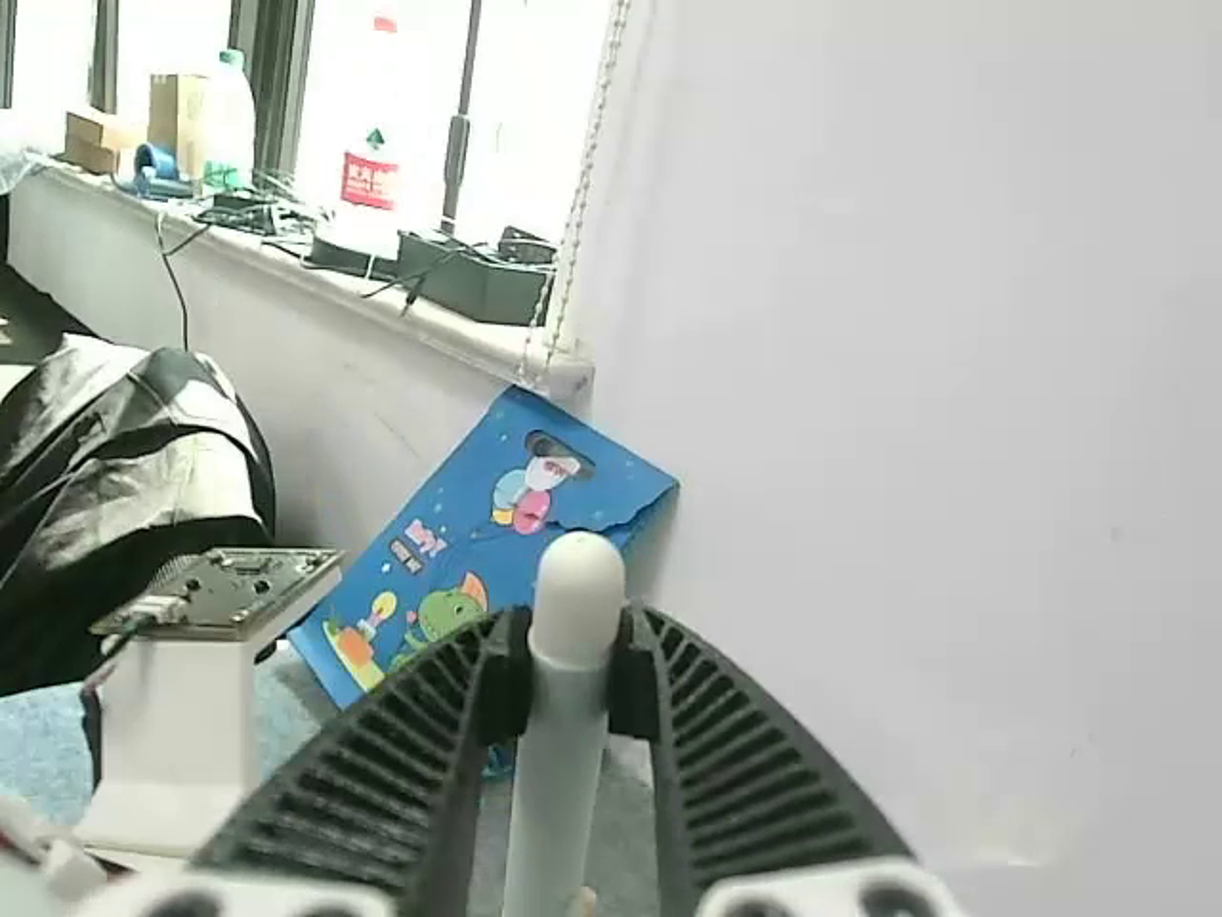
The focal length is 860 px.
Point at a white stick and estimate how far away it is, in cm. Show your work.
Pixel: (566, 774)
Edges: (529, 722), (605, 732)
Apparent size = √((605 − 529)² + (732 − 722)²) = 77 px
Real size ≈ 1.2 cm
Distance from the camera = focal length × real size / apparent size = 860 × 1.2 / 77 = 13.4 cm
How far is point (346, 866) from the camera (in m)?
0.077
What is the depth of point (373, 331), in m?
0.883
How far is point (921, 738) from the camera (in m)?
0.483
